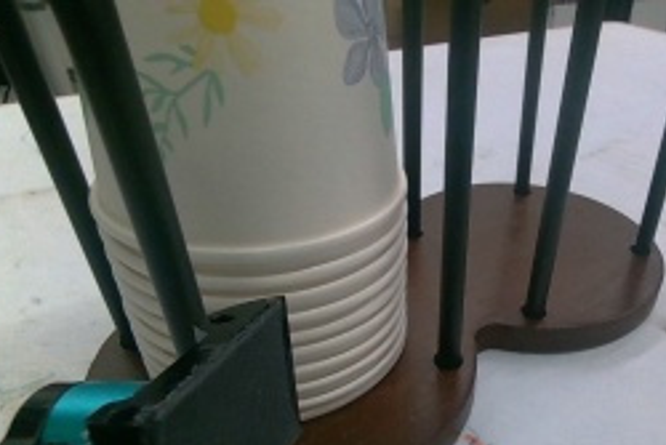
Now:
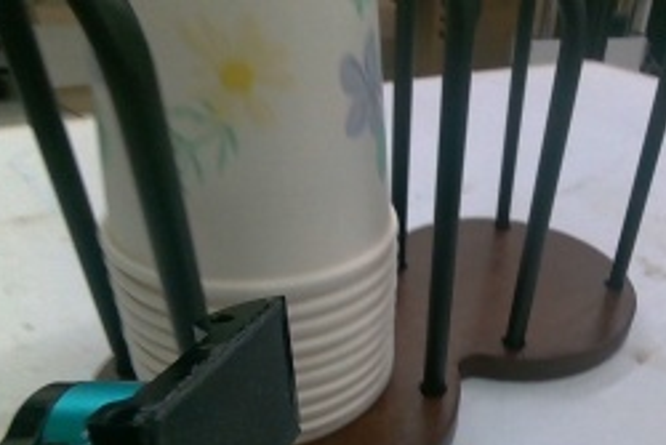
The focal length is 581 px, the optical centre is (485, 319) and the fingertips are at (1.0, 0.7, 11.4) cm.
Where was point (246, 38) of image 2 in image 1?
out of view
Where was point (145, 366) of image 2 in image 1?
[146, 340]
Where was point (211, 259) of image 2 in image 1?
[204, 222]
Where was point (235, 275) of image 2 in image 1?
[231, 239]
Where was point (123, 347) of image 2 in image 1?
[125, 321]
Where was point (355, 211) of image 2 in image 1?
[359, 169]
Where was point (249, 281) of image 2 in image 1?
[246, 245]
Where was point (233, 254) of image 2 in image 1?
[227, 216]
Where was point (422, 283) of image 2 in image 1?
[434, 252]
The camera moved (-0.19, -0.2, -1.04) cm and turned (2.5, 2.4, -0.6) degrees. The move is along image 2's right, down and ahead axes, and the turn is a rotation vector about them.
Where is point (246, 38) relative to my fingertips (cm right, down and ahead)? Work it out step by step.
Same point in image 1: out of view, so can't triangulate
Depth by eye ≈ 10.4 cm
Right of the camera = (x - centre x) · depth / focal length = (246 - 485) · 10.4 / 581 = -4.3 cm
Down from the camera = (y - centre y) · depth / focal length = (38 - 319) · 10.4 / 581 = -5.0 cm
From the fingertips = (right, down, depth) - fingertips = (-4.3, -5.0, 10.4) - (1.0, 0.7, 11.4) = (-5.3, -5.7, -1.0) cm
Between the fingers? no
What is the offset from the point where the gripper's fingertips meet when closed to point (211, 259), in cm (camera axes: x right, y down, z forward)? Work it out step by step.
Same point in image 1: (204, 222)
Lens distortion: small
Without the rotation = (204, 222) rotated by (-2.5, -2.4, 0.6) degrees = (176, 243)
Parallax in x = 176 - 211 = -35 px
Pixels from centre = 176 - 485 = -309 px
Depth = (focal length · move right - pixels from centre · move ahead) / parallax = (581 · (-0.19) - (-309) · (-1.04)) / (-35) = (-110.39 - 321.36) / (-35) = -431.75 / (-35) = 12.3 cm
Right of the camera = (x - centre x) · depth / focal length = (211 - 485) · 12.3 / 581 = -5.8 cm
Down from the camera = (y - centre y) · depth / focal length = (259 - 319) · 12.3 / 581 = -1.3 cm
From the fingertips = (right, down, depth) - fingertips = (-5.8, -1.3, 12.3) - (1.0, 0.7, 11.4) = (-6.8, -2.0, 0.9) cm
Between the fingers? no
